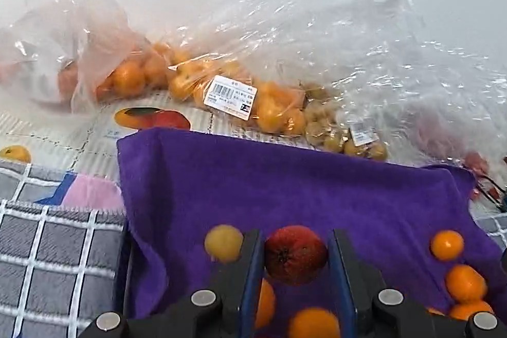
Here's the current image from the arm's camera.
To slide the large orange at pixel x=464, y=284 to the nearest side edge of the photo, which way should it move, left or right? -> right
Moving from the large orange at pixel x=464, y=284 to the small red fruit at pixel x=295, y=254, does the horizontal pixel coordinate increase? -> no
